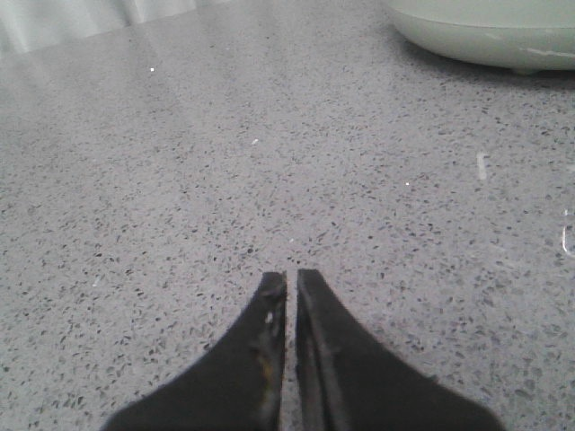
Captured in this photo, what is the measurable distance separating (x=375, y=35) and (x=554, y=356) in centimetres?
30.5

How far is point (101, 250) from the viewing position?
0.215m

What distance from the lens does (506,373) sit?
13.1 centimetres

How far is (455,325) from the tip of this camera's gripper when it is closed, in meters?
0.064

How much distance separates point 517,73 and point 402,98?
0.068m

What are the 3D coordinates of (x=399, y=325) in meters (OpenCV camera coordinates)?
(0.038, 0.043, 0.150)

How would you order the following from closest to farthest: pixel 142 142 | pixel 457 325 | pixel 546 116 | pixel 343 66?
pixel 457 325 < pixel 546 116 < pixel 142 142 < pixel 343 66

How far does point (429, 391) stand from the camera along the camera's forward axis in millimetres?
60

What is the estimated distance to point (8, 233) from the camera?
0.800 ft

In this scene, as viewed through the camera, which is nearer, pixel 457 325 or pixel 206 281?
pixel 457 325

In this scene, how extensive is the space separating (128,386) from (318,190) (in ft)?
0.385

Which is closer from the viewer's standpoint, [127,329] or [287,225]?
[127,329]

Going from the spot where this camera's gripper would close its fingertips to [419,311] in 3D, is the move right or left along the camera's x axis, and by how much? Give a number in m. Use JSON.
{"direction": "right", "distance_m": 0.046}

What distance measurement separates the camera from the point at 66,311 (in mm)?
188

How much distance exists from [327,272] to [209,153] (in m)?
0.128

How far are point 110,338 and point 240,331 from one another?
0.367ft

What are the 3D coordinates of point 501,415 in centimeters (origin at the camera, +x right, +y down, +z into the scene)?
(5.8, 5.9, 12.2)

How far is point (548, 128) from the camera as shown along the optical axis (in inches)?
8.76

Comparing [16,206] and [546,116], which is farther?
[16,206]

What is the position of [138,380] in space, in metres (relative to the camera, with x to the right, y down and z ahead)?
(-0.051, 0.063, 0.154)

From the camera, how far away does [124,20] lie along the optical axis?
1.925ft

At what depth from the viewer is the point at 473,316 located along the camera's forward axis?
14.8cm

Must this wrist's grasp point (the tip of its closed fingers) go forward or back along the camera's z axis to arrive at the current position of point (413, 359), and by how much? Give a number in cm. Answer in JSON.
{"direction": "forward", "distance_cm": 2.4}

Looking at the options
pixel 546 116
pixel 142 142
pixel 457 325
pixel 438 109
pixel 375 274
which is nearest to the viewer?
pixel 457 325

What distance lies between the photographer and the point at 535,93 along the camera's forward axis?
250mm

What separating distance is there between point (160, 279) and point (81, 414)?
0.058 metres

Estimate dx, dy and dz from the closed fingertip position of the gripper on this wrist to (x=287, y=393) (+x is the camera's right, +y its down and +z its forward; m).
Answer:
(0.000, 0.029, 0.025)
